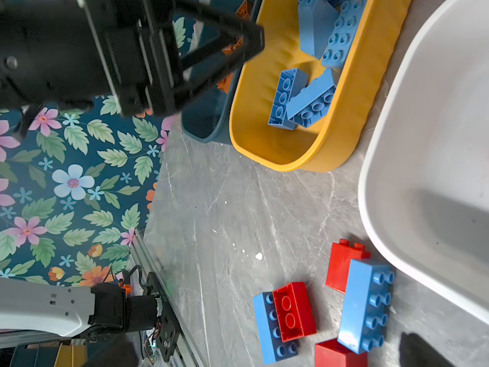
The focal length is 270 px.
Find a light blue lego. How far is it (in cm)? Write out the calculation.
Location: (370, 276)
Endpoints: (343, 303), (387, 310)
Size in the image = sqrt((387 - 343)^2 + (310 - 303)^2) = 45 px
Actual size ≈ 3.6 cm
Depth = focal length * actual size / size in the image = 270 * 3.6 / 45 = 21.6 cm
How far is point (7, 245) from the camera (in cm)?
69.9
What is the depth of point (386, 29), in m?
0.227
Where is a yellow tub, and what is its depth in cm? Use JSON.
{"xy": [317, 147], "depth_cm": 21.9}
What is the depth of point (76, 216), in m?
0.761
